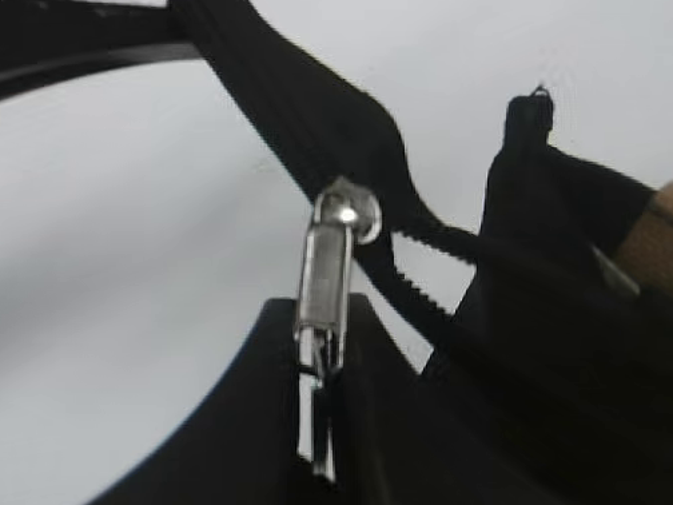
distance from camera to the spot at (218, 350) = 33.3 centimetres.
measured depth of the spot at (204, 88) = 40.3 centimetres.
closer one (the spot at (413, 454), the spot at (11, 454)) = The spot at (413, 454).
